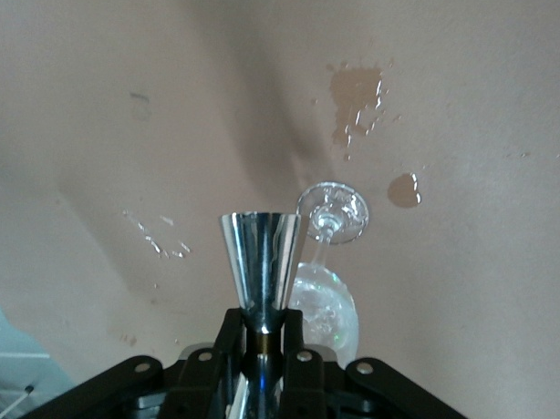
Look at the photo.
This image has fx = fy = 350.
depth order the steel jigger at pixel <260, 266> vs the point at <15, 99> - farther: point at <15, 99>
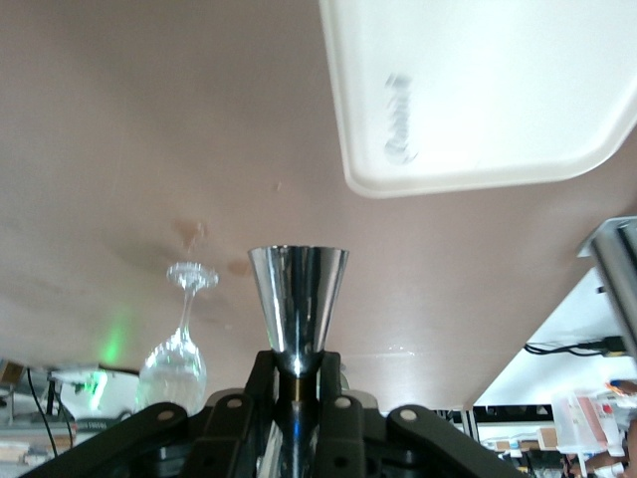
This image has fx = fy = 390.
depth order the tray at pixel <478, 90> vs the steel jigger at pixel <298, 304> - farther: tray
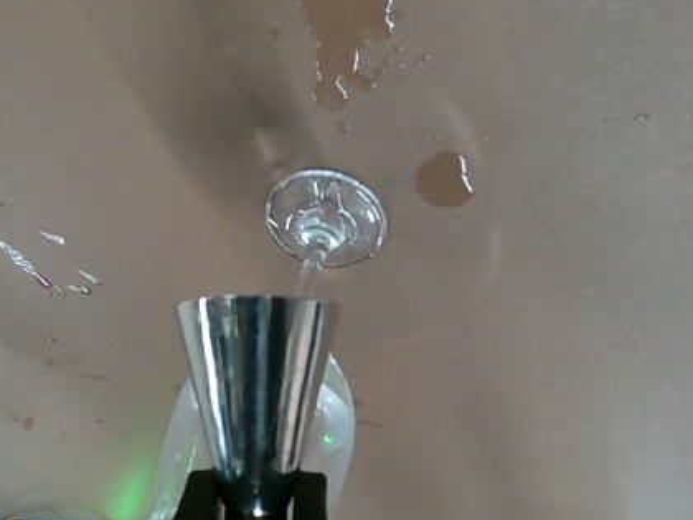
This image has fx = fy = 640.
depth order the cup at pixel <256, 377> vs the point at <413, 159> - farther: point at <413, 159>
